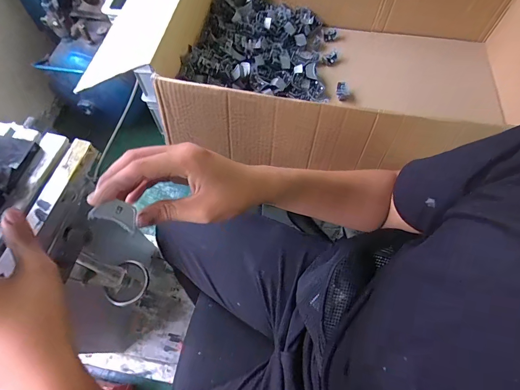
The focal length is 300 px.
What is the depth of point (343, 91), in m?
0.64
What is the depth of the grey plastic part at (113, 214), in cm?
26.2
